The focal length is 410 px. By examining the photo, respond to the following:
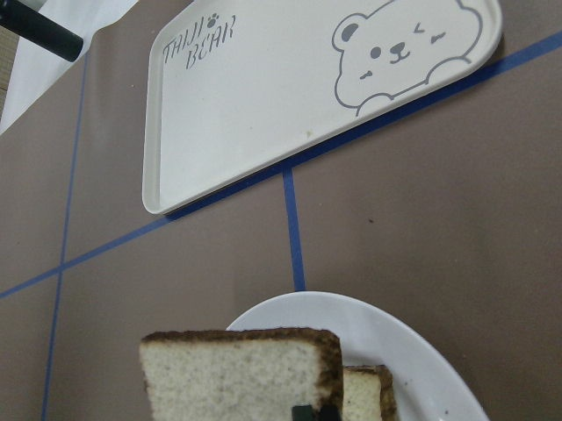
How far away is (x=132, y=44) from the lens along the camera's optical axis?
0.618 m

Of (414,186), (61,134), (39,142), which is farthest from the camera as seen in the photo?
(39,142)

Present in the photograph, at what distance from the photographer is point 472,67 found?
263mm

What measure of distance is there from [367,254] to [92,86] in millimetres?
584

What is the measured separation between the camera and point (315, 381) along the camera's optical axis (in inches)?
5.93

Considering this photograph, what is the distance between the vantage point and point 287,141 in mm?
360

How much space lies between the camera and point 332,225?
0.312 meters

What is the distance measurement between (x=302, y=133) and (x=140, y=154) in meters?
0.259

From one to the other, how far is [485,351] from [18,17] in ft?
3.751

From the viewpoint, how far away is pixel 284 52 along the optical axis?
0.395 m

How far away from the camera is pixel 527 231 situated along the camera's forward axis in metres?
0.230

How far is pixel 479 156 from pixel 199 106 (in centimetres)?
30.8

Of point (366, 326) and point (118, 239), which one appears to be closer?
point (366, 326)

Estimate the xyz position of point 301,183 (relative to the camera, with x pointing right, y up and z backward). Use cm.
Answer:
(1.6, 2.1, -34.1)

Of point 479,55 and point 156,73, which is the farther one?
point 156,73

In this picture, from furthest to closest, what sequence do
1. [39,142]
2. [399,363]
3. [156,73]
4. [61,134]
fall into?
[39,142], [61,134], [156,73], [399,363]

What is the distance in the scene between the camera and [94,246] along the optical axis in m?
0.530

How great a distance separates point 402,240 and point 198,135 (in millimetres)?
265

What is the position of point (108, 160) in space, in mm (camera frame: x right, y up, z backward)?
(-243, 68, -569)

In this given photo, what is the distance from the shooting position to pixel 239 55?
0.438 meters

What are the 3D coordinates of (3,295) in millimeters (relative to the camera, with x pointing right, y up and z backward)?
(-467, -144, -679)

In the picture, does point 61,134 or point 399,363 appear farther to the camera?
point 61,134

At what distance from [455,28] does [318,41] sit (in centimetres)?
12.4
